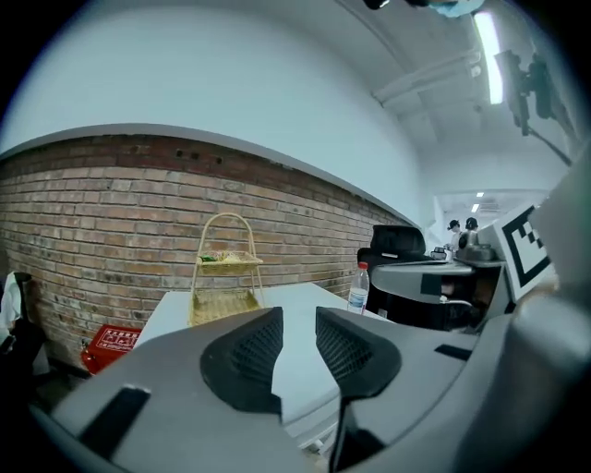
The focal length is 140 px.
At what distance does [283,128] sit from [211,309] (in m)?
0.845

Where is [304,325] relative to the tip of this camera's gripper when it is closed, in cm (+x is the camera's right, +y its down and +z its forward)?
(1.5, 24.3, 32.3)

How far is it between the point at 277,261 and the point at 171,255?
1.734ft

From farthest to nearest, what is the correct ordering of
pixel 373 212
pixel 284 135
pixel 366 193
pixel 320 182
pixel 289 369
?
pixel 373 212 > pixel 366 193 > pixel 320 182 > pixel 284 135 > pixel 289 369

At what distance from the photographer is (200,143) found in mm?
516

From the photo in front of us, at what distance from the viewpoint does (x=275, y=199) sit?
74.5 centimetres

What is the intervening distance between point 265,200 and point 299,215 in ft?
0.735

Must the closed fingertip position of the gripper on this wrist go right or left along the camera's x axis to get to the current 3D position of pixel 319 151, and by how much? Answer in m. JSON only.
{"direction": "right", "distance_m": 0.114}

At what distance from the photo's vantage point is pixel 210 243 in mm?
588

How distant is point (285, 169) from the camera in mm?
762

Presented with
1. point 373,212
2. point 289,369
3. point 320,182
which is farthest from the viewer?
point 373,212

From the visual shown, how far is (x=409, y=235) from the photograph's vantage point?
0.643 meters

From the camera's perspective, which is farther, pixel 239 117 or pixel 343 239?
pixel 343 239

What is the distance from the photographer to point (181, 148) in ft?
1.550

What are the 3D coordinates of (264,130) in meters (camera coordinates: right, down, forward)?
(-0.152, -0.501, 0.546)

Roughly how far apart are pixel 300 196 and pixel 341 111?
75.6cm

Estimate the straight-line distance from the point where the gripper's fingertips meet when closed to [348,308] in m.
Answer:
0.427

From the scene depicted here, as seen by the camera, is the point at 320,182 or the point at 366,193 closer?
the point at 320,182

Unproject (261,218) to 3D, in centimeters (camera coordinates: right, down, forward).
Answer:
(-18.6, -10.6, 71.2)

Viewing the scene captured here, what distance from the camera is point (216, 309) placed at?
414mm

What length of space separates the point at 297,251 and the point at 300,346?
556mm

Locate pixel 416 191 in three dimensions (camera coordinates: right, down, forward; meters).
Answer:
(1.854, -0.740, 1.750)

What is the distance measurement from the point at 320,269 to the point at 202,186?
84.5 centimetres

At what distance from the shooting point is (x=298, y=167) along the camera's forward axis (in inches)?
28.72

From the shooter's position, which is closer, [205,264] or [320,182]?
[205,264]

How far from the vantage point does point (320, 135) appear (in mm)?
717

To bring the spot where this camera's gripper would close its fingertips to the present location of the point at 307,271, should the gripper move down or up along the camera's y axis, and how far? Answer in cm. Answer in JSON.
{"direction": "down", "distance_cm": 15.5}
